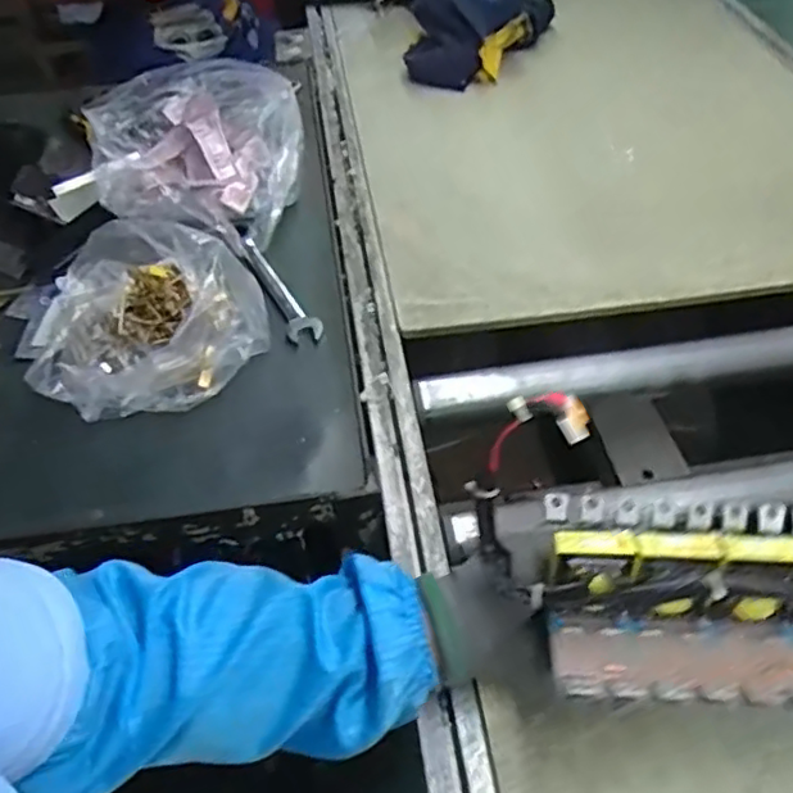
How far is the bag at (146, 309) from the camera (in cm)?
66.4
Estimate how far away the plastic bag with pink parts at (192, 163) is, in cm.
81.1
